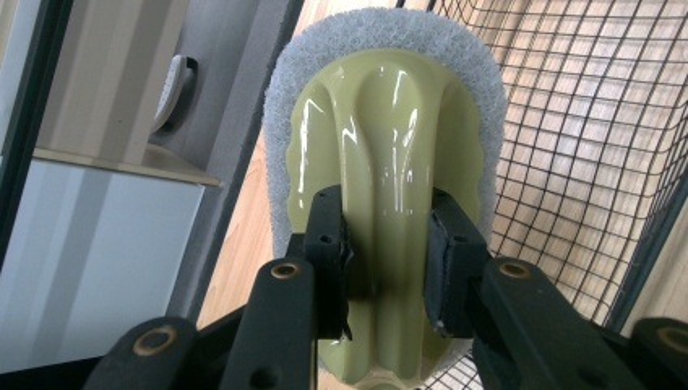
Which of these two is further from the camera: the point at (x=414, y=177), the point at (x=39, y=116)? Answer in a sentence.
Between the point at (x=39, y=116) and the point at (x=414, y=177), the one that lies farther from the camera is the point at (x=39, y=116).

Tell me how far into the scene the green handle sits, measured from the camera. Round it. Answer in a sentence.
The z-distance from the camera to the green handle is 9 cm.

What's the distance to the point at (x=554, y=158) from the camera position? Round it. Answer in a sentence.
The z-distance from the camera to the point at (x=554, y=158) is 23 cm.

